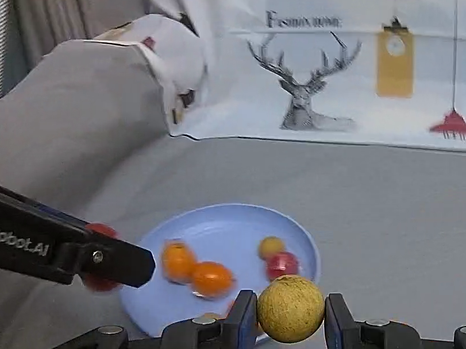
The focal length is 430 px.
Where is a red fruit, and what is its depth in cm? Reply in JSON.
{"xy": [282, 264], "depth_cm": 40.7}
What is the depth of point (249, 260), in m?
0.44
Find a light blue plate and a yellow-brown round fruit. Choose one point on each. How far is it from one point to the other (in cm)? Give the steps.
Light blue plate: pixel (224, 233), depth ≈ 47.6 cm
Yellow-brown round fruit: pixel (291, 305), depth ≈ 12.6 cm
Difference in the image plane ≈ 7.5 cm
Depth difference = 47.6 - 12.6 = 35.0 cm
Straight-line distance = √(difference in the image plane² + depth difference²) = √(7.5² + 35.0²) = 35.8 cm
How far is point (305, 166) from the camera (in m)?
0.58
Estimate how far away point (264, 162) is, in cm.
59.9
